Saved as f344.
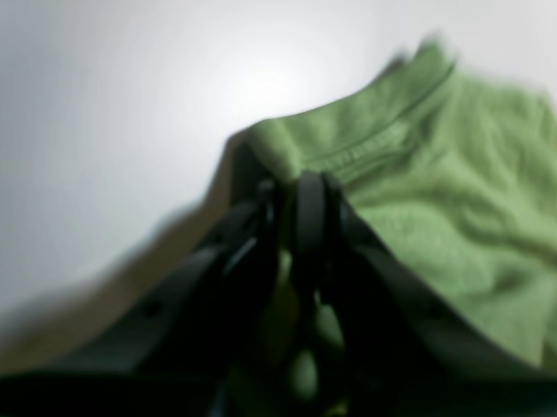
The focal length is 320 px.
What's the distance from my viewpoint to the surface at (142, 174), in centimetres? 9.5 centimeters
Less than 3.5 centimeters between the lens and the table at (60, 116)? no
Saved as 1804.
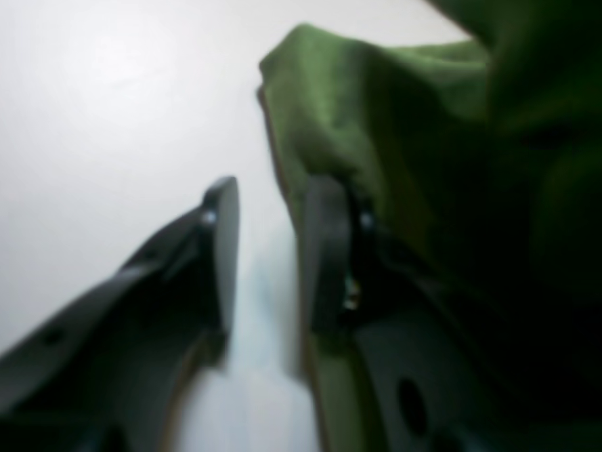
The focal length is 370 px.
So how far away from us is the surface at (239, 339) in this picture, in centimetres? 12.7 centimeters
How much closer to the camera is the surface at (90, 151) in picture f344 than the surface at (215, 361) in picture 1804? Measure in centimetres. 3.6 centimeters
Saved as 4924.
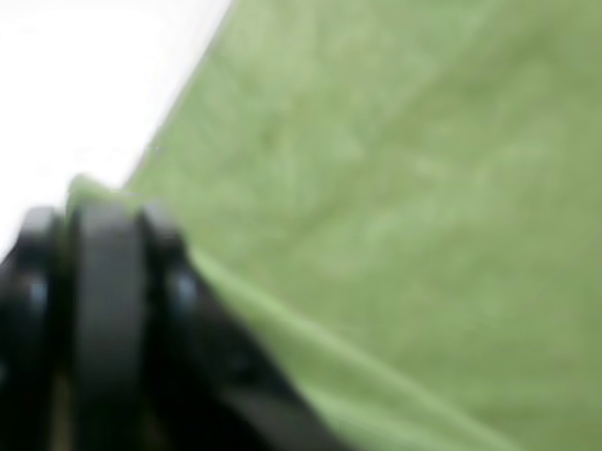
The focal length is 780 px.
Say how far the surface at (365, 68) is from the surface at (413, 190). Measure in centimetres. 4.0 centimeters
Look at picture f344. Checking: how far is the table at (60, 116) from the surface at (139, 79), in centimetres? 2.4 centimeters
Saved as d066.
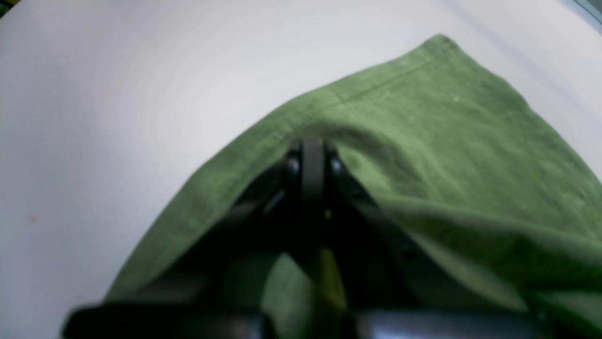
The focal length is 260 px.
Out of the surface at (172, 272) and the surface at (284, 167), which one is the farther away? the surface at (284, 167)
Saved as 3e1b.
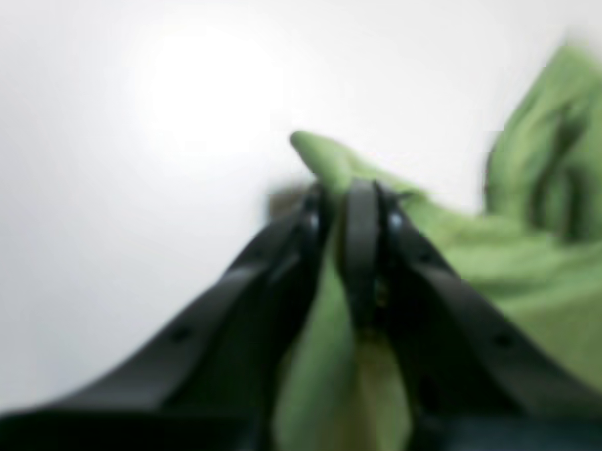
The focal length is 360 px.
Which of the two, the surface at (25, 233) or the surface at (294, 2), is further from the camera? the surface at (294, 2)
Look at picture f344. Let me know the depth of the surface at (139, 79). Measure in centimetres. 9.4 centimeters
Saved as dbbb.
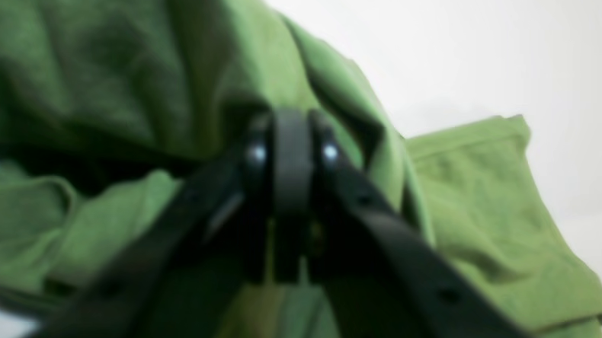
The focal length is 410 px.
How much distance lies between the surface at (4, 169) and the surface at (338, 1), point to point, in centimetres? 21.1 centimeters
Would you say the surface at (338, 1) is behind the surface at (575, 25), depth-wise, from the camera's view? no
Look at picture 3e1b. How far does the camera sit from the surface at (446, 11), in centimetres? 18.0 centimeters
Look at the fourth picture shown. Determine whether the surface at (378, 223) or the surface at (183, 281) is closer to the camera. the surface at (183, 281)
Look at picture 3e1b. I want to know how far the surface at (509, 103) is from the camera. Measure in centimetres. 19.0 centimeters
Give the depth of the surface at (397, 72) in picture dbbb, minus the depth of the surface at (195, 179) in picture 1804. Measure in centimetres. 14.4 centimeters
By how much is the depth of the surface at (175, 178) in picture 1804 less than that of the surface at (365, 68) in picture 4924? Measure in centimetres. 12.3 centimeters
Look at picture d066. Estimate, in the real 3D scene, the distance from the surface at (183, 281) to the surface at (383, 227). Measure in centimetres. 5.2 centimeters
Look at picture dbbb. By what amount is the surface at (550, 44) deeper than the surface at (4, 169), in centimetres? 24.9 centimeters
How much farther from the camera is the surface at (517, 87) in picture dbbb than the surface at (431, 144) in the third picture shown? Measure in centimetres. 8.8 centimeters
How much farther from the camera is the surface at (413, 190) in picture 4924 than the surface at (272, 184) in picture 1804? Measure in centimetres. 10.8 centimeters
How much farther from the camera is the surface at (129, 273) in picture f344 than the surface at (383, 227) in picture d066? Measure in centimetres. 2.2 centimeters
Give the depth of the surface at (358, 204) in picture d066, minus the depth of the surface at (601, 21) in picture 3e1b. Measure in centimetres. -16.0 centimeters
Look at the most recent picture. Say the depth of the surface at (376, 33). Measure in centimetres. 27.9 centimeters
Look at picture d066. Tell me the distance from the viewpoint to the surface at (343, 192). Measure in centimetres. 8.9 centimeters
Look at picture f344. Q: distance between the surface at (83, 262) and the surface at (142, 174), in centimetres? 2.9 centimeters
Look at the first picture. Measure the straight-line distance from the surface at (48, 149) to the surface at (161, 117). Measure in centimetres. 3.0 centimeters
